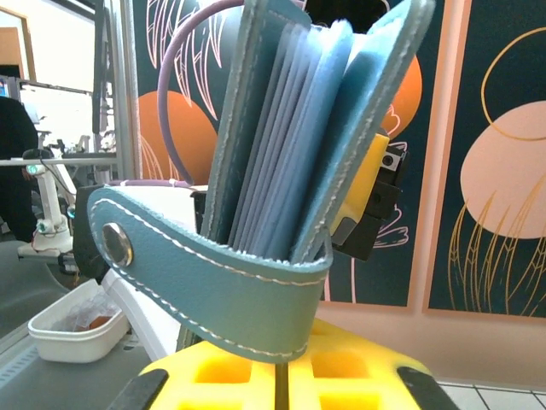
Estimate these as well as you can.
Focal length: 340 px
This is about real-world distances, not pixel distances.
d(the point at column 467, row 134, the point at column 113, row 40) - 69.9 centimetres.
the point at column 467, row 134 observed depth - 60.5 centimetres.
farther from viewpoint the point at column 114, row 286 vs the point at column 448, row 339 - The point at column 448, row 339.
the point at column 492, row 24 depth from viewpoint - 55.9 centimetres.
